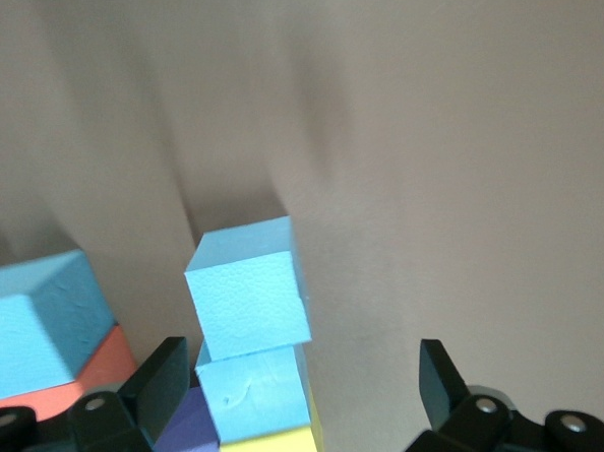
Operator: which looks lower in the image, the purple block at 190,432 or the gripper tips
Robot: The purple block at 190,432
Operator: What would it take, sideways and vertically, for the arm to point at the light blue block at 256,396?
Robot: Left 0.033 metres and down 0.053 metres
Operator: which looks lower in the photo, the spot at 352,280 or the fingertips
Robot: The fingertips
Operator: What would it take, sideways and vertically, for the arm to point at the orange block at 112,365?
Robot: Left 0.135 metres and down 0.049 metres
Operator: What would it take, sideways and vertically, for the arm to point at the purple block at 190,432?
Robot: Left 0.081 metres and down 0.092 metres
